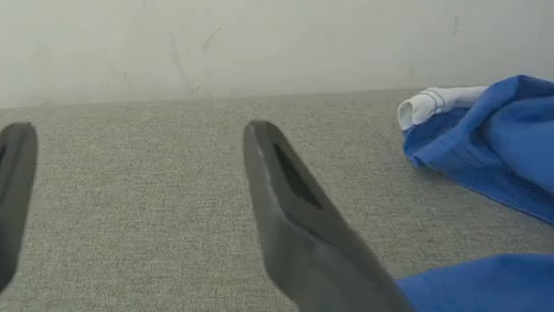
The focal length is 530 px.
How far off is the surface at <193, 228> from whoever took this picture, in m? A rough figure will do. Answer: Roughly 0.28 metres from the viewpoint.
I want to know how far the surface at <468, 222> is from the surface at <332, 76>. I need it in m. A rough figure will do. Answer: I'd say 0.30 metres.
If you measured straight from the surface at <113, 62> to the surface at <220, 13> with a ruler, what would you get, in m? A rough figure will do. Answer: Estimated: 0.12 metres.
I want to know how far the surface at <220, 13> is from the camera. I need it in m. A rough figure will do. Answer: 0.49 metres, roughly.
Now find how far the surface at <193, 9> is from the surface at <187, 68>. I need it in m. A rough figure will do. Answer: Estimated: 0.07 metres.
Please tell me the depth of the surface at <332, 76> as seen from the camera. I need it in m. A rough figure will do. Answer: I'd say 0.55 metres.
